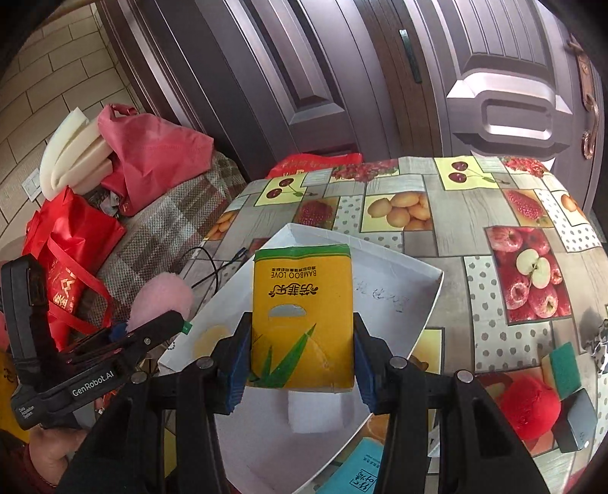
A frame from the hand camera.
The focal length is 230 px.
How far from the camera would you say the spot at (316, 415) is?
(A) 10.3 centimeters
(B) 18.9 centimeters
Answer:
(B) 18.9 centimeters
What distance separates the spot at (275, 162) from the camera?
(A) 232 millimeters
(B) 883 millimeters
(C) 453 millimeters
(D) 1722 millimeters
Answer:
(B) 883 millimeters
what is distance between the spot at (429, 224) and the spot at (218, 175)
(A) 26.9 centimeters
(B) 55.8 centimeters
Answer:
(B) 55.8 centimeters
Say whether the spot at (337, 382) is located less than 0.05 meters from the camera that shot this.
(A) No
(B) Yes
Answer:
(A) No
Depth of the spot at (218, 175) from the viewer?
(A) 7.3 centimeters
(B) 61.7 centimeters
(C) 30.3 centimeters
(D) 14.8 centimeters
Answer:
(B) 61.7 centimeters
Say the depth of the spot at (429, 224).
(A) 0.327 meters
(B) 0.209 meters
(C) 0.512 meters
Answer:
(A) 0.327 meters
